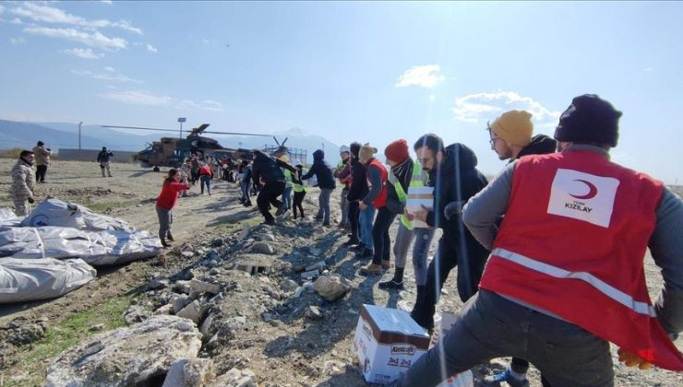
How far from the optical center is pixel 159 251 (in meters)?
7.12

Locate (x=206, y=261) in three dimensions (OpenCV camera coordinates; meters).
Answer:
(-2.26, 1.13, 6.44)

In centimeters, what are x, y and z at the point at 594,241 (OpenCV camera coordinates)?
(93, 18, 141)

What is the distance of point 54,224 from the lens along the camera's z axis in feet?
21.3

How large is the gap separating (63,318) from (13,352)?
2.47 ft

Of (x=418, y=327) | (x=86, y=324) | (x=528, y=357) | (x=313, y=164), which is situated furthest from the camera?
(x=313, y=164)

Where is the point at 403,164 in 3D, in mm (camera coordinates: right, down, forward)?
(761, -355, 4719)

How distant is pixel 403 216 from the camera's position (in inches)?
168

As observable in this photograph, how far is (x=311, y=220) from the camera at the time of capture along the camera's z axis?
9523 millimetres

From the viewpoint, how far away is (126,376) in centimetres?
275

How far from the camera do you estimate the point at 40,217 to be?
256 inches

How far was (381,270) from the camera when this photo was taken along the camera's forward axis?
546 cm

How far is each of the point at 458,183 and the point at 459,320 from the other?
4.77 feet

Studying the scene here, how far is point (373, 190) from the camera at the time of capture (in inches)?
211

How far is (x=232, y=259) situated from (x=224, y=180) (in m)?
17.2

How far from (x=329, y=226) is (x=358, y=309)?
5.02m

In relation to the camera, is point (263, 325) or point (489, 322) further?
point (263, 325)

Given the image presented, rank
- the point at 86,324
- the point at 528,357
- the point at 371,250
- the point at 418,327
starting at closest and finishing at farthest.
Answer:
the point at 528,357 < the point at 418,327 < the point at 86,324 < the point at 371,250

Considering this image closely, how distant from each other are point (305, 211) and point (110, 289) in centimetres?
633

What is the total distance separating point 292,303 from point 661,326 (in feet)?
11.3

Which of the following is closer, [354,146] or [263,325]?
[263,325]

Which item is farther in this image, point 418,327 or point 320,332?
point 320,332

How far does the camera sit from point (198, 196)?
1527cm
